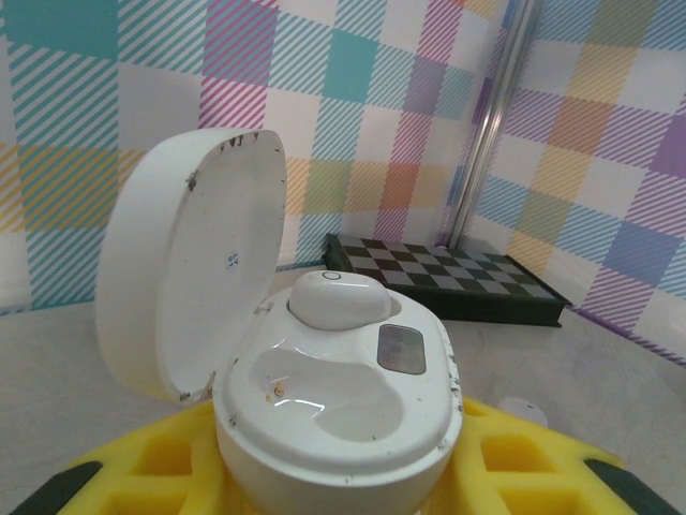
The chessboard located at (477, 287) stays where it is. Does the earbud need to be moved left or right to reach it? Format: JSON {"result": "right"}
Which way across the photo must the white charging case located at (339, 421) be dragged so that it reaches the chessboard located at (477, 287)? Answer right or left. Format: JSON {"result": "right"}
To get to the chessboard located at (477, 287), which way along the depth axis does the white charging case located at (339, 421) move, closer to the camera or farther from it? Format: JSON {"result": "farther"}
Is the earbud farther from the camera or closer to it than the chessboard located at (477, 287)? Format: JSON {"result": "closer"}
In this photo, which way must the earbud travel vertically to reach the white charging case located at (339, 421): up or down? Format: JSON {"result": "down"}
